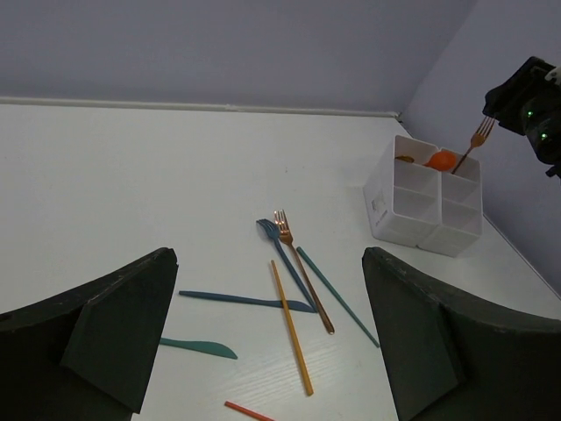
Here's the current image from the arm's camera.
**Is the camera more than 0.2 meters away from the tabletop at 132,175?**
Yes.

**Is the camera more than 0.2 meters away from the thin plastic utensils at 291,329?**
Yes.

**Is the camera more than 0.3 meters away from the point at 180,269?**
Yes.

**Is the camera more than 1 meter away from the point at 253,194?**
No.

**Is the camera more than 0.8 meters away from the point at 294,260?**
No.

**Is the camera more than 0.4 meters away from the point at 392,146?**
Yes.

**How far is the point at 313,221 from me, looking through this camera?**
0.605 meters.

**Find the distance between the point at 253,194 and the tabletop at 132,175.**
0.199 meters.

